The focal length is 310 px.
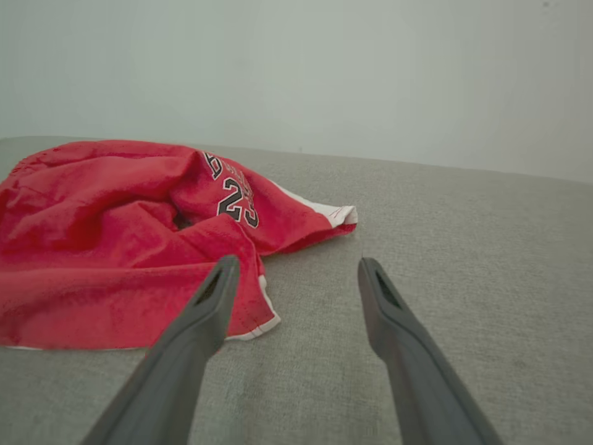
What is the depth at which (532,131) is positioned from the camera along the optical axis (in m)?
0.58

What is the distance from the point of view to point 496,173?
0.39 meters

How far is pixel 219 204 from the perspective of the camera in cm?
21.5

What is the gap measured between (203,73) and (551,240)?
0.66 m

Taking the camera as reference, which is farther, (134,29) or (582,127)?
(134,29)

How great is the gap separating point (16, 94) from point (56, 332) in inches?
36.97

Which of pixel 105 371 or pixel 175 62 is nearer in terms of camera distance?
pixel 105 371

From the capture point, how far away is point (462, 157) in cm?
63.4

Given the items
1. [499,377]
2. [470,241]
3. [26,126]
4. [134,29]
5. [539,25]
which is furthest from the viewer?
[26,126]

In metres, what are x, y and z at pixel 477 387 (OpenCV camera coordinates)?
(0.090, 0.083, 0.147)

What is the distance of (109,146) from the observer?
0.897ft

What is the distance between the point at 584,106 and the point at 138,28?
2.913ft

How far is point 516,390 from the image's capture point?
14.6 cm

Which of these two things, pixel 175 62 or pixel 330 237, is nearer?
pixel 330 237

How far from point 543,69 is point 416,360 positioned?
68.3cm

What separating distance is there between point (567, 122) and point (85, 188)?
0.77 m

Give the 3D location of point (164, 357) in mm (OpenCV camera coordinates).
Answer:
(-29, 30, 67)

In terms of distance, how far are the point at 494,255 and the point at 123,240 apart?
0.27 meters

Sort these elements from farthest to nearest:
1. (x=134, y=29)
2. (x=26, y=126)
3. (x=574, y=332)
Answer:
(x=26, y=126) → (x=134, y=29) → (x=574, y=332)

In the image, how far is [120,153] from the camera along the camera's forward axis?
27.5 cm

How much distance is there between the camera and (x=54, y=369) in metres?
0.16

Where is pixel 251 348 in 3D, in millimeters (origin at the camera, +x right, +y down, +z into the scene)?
(-24, 69, 165)

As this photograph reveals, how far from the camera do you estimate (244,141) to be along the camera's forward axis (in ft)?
2.35
